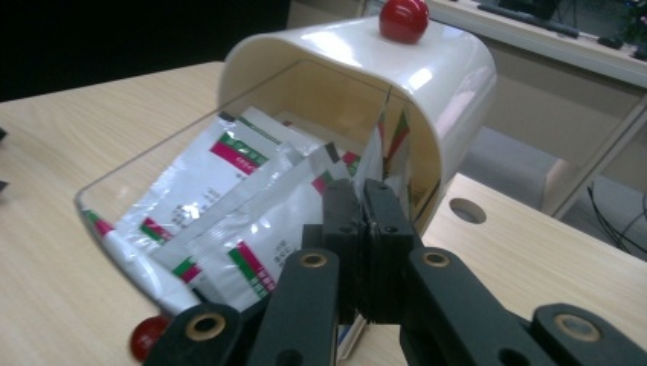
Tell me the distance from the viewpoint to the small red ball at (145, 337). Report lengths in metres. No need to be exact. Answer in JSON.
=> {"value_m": 0.11}
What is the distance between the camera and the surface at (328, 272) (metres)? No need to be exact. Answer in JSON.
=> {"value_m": 0.07}
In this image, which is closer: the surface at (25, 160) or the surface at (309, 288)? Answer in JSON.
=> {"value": "surface at (309, 288)"}
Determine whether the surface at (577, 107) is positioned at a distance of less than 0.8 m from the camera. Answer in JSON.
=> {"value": false}
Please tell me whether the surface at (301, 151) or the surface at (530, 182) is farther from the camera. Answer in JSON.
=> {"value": "surface at (530, 182)"}
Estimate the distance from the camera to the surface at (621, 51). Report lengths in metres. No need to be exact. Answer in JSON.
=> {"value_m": 1.20}
